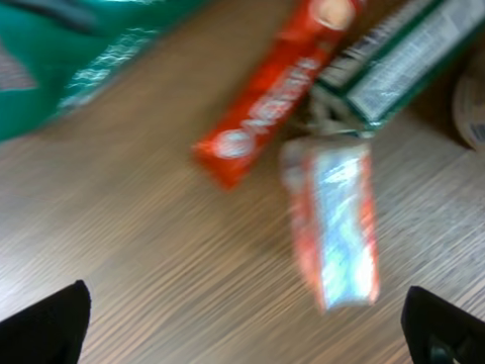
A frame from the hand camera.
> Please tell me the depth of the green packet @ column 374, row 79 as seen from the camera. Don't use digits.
One hundred fifty millimetres.
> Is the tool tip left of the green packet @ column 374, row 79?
Yes.
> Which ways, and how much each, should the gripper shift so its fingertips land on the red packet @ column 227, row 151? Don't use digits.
Ten millimetres left; sixteen millimetres up; eighty-four millimetres forward.
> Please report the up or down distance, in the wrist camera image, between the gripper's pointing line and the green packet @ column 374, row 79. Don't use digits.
Fifty-one millimetres up.
